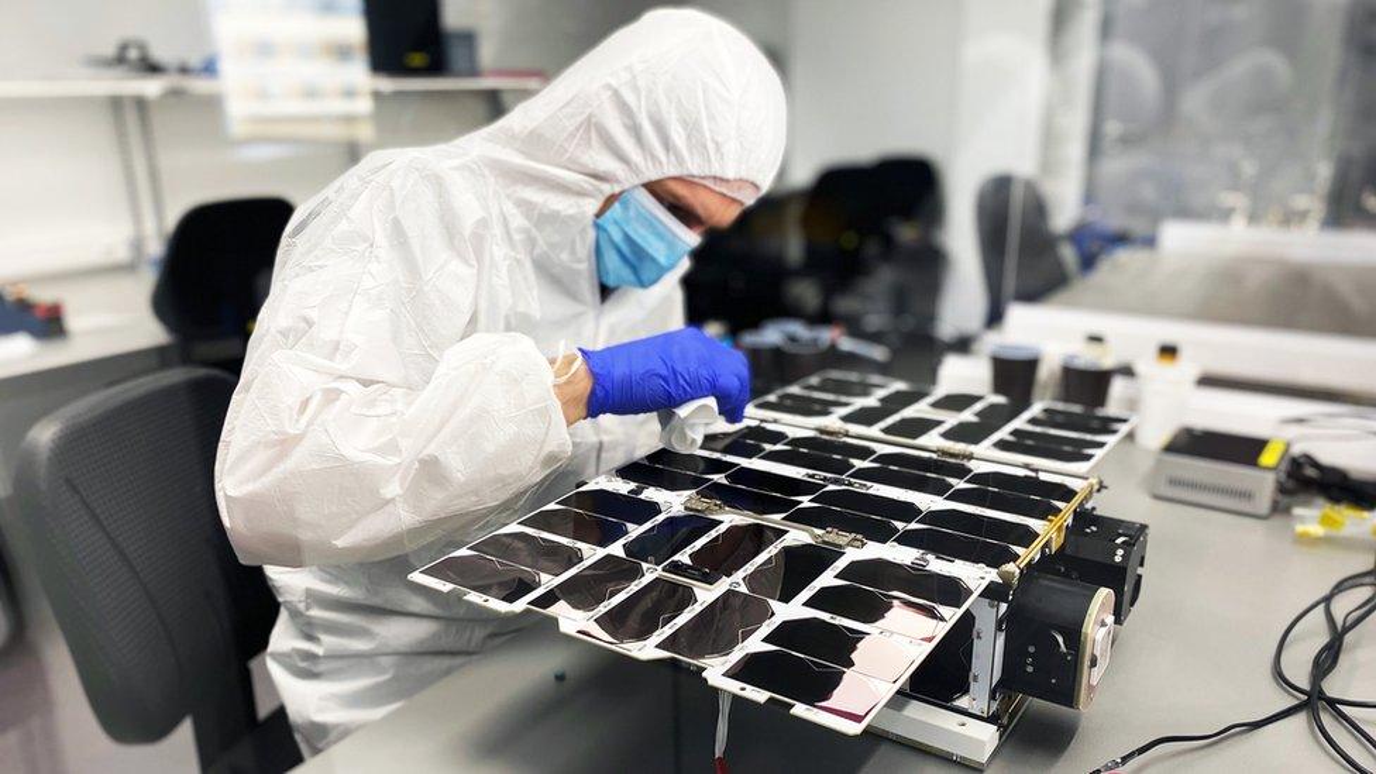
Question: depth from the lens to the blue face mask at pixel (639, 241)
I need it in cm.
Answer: 127.0cm

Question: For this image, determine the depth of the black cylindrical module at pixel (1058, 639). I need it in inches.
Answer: 36.7in

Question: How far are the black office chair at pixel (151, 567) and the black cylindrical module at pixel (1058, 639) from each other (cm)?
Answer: 91.3cm

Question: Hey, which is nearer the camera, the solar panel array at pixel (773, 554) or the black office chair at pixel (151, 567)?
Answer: The solar panel array

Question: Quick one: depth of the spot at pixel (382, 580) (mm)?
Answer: 1176mm

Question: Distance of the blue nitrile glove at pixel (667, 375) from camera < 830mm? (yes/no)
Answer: No

